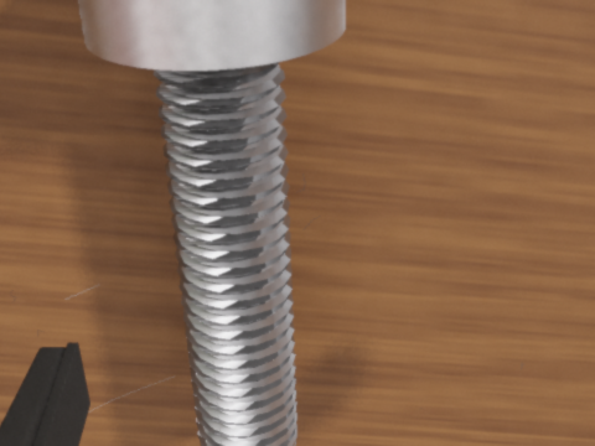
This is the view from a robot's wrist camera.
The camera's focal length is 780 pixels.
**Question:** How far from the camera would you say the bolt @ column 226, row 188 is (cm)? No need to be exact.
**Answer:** 12 centimeters

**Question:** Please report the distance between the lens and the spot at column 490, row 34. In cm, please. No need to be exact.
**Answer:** 14 centimeters

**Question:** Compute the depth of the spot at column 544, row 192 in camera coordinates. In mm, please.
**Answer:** 154 millimeters

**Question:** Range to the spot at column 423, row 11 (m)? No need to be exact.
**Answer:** 0.13 meters

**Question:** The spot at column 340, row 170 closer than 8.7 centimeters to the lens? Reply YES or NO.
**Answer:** NO

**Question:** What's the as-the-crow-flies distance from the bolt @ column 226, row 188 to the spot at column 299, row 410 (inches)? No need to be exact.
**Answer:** 3 inches

